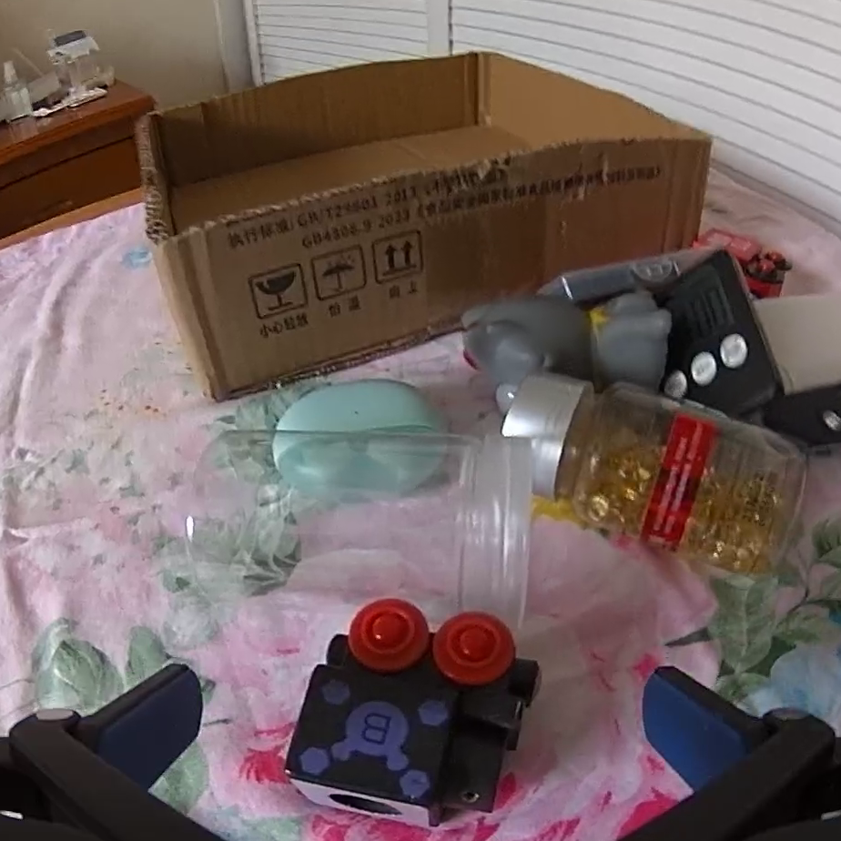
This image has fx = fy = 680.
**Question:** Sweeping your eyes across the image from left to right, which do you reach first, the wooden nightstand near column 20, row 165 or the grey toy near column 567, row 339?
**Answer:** the wooden nightstand

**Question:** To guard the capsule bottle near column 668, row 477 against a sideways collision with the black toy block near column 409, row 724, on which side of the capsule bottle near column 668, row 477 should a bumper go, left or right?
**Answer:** left

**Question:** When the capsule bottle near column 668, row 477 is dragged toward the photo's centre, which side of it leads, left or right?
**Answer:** left

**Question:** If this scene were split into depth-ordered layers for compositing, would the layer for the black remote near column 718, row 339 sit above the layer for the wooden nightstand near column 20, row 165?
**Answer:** yes

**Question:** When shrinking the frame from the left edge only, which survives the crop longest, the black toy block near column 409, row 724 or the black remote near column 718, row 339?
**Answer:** the black remote

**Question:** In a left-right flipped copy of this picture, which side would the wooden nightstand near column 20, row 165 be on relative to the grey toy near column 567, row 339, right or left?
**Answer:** right

